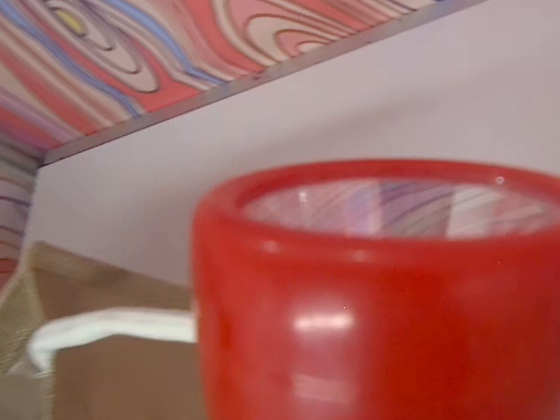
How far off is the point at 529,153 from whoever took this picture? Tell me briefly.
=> That's 41.3cm.
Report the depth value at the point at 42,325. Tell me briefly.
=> That's 27.5cm.
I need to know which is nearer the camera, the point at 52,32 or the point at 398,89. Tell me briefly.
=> The point at 398,89, it seems.
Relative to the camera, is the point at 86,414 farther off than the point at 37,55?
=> nope
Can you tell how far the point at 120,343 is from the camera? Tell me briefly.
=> Approximately 29.0cm.
